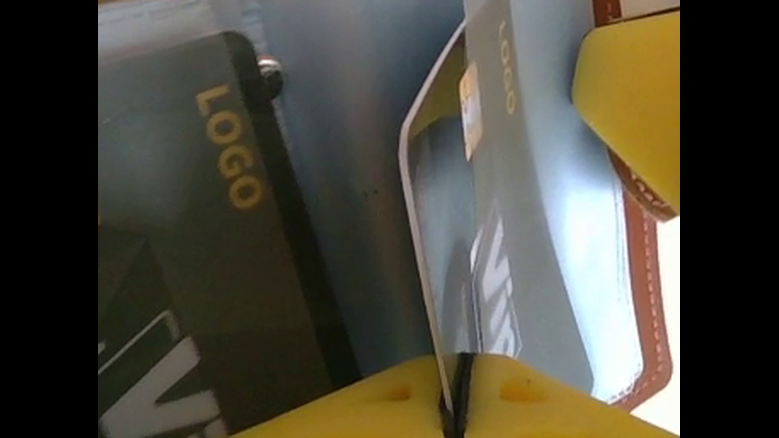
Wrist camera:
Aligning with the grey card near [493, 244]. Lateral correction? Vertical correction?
right 0.6 cm and up 1.0 cm
